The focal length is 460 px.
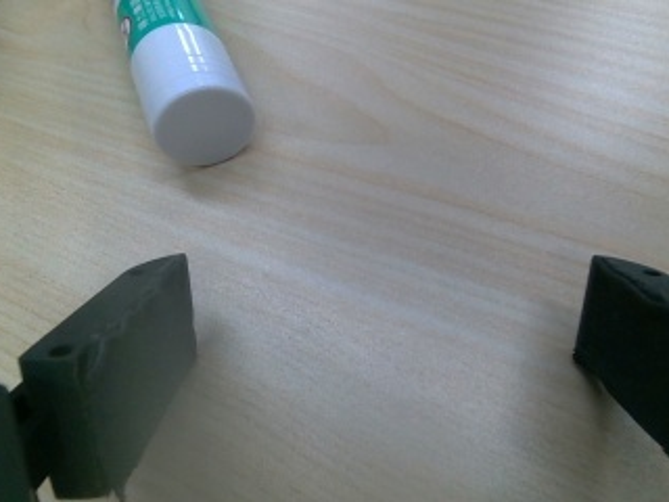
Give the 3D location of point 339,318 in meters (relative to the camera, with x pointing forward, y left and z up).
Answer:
(0.106, -0.001, -0.016)

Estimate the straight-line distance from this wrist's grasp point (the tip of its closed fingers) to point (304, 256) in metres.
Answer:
0.020

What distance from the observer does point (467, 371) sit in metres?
0.099

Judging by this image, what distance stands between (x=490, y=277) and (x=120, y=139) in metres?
0.110

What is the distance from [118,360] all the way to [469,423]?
6.9cm

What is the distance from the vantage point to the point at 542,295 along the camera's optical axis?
0.107 meters

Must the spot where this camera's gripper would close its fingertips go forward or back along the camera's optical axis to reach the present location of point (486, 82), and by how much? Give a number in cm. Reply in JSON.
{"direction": "forward", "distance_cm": 2.9}

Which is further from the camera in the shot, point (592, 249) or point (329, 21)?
point (329, 21)

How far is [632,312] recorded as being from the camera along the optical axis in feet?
0.240

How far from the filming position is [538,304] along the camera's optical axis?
4.19 inches

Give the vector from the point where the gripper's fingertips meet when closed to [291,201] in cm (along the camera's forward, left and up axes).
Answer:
(0.9, 2.3, 1.9)

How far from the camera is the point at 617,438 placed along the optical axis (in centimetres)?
9.2

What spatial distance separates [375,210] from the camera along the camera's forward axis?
12.0 cm

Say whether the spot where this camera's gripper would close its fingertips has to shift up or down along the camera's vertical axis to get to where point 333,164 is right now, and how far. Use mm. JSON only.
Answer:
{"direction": "up", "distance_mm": 31}

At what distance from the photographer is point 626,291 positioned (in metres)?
0.074

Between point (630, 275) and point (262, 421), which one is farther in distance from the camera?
point (262, 421)

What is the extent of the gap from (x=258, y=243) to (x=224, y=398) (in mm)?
38

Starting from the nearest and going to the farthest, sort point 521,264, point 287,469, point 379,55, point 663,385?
point 663,385 < point 287,469 < point 521,264 < point 379,55

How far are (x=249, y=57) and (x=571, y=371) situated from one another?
0.426 feet

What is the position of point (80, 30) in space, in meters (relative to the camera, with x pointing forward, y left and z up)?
(0.157, 0.087, 0.076)

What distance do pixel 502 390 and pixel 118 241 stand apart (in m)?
0.099

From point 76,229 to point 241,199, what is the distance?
0.141 ft

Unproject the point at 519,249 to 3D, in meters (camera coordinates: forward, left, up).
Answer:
(0.113, -0.047, 0.000)

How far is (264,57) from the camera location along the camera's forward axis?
0.148 m

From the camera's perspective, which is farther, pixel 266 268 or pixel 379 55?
pixel 379 55

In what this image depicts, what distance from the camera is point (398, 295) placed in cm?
10.8

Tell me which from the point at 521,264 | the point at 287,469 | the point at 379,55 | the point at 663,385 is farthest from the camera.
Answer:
the point at 379,55
